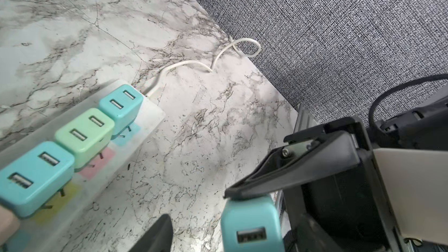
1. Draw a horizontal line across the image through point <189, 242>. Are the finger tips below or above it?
above
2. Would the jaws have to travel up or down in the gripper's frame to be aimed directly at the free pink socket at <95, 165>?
down
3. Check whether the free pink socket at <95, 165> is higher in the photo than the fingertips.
yes
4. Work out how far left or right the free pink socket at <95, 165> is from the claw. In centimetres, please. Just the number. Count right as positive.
-13.7
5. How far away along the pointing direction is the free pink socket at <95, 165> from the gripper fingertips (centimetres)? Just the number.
8.0
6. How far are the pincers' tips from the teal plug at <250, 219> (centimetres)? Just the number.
1.7
